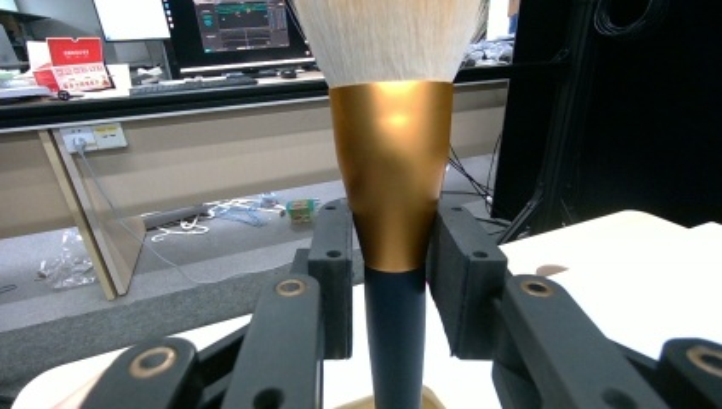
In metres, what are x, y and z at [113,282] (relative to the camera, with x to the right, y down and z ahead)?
(-0.950, 0.298, 1.407)

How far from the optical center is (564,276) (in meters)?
0.411

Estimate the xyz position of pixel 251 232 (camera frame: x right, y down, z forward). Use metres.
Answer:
(-0.561, 0.144, 1.890)

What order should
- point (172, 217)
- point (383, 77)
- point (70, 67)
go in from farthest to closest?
point (172, 217) → point (70, 67) → point (383, 77)

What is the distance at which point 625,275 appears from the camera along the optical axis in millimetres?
409

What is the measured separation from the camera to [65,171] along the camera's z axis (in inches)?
46.48

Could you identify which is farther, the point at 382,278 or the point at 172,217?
the point at 172,217

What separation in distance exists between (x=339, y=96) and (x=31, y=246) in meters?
2.383

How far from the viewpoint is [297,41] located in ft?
5.447

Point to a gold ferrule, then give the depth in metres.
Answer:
(392, 171), 0.075 metres

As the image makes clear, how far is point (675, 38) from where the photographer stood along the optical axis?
0.927 metres

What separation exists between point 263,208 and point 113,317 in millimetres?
946

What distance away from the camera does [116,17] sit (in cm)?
350.1

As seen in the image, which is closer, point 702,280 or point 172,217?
point 702,280

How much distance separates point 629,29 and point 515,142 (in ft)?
1.467

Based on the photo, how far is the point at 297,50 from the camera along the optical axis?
1.680 meters

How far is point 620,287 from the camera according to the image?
391 mm

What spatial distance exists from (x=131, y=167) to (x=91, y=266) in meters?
0.651
